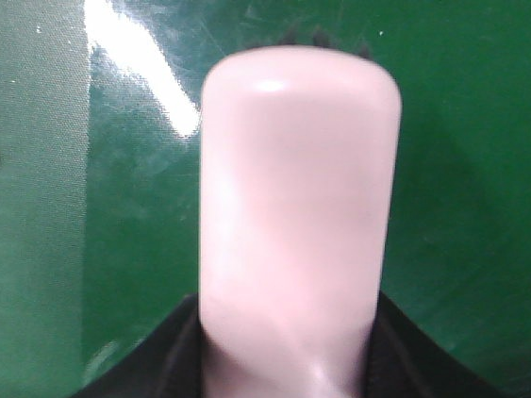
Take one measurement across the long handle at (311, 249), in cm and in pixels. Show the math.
Real span ≈ 4.1 cm
Opposite edges: (200, 248), (382, 251)
Span in pixels = √((382 − 200)² + (251 − 248)²) = 182 px
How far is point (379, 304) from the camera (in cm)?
11.2
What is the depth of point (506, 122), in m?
0.233
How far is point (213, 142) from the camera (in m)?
0.098
